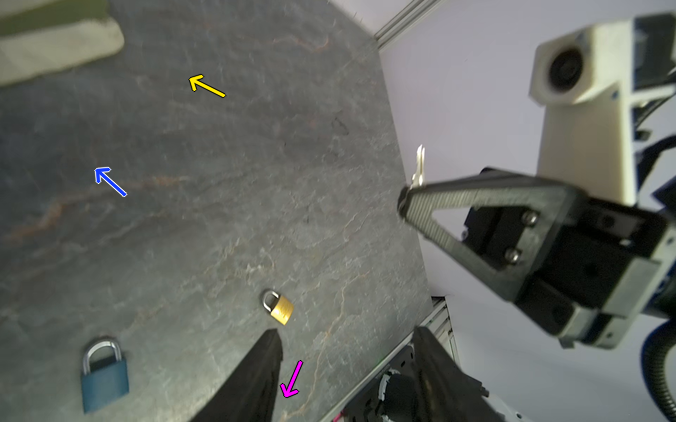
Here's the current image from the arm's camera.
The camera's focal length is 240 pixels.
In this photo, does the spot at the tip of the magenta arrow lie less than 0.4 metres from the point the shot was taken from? Yes.
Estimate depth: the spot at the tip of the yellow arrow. In this image, the depth of the spot at the tip of the yellow arrow is roughly 0.279 metres.
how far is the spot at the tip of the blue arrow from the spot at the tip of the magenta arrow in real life Straight-line distance, the spot at the tip of the magenta arrow to the spot at the tip of the blue arrow: 0.291 metres.
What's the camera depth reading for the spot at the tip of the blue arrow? The spot at the tip of the blue arrow lies at roughly 0.206 metres from the camera.
